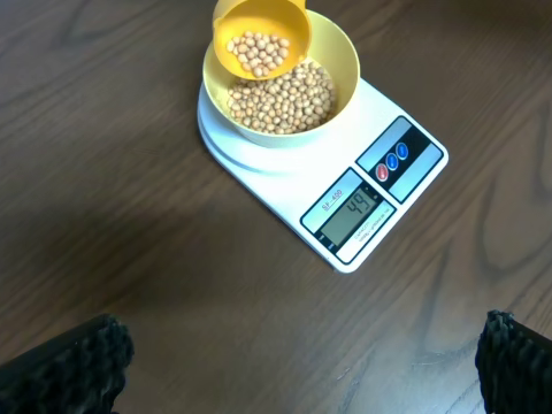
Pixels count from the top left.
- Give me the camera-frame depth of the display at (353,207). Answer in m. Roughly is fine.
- Estimated at 0.31 m.
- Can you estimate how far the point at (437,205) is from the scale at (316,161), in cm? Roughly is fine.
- It comes to 12 cm.
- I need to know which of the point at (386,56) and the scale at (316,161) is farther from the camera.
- It's the point at (386,56).
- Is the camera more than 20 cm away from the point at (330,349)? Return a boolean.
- True
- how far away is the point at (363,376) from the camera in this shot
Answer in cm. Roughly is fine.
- Roughly 28 cm.
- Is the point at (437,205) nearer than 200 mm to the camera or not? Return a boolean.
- False
